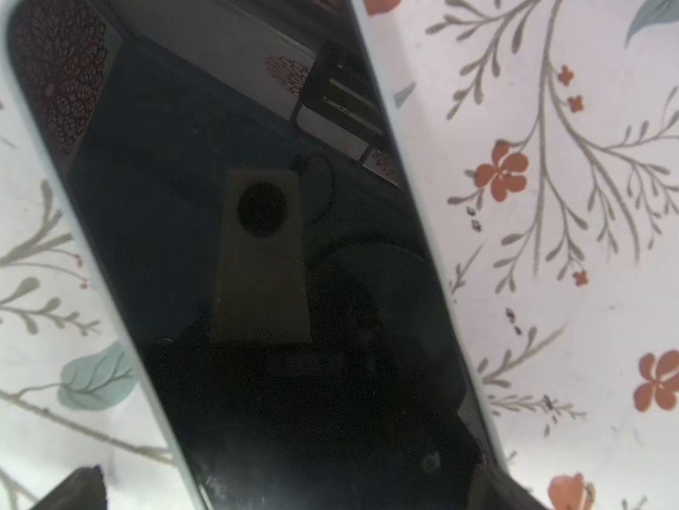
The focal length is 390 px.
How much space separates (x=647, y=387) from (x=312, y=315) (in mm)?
96

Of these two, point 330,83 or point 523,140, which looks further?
point 523,140

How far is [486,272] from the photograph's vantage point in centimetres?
10.7

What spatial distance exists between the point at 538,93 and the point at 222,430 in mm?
109

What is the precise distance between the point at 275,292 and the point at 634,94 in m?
0.101

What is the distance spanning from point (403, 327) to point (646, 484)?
88mm

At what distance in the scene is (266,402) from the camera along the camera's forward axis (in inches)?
3.53

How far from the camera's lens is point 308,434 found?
0.303 feet

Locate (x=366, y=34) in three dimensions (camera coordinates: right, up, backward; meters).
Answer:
(0.006, 0.049, -0.097)

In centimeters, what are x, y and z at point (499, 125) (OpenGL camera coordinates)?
(3.9, 3.0, -10.5)

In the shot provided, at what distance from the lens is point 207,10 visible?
80mm

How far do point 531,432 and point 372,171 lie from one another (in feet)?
0.266

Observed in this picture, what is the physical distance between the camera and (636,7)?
4.27 inches

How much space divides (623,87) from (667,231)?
3.7 cm

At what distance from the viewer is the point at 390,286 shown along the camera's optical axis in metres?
0.092

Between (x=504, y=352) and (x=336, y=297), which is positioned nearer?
(x=336, y=297)

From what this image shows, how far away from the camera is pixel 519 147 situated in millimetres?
106

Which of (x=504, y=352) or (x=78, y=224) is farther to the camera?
(x=504, y=352)

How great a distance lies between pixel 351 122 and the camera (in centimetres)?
8.6

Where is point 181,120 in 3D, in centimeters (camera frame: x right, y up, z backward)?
(-3.4, 2.7, -8.1)

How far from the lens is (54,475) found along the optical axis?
9.1cm
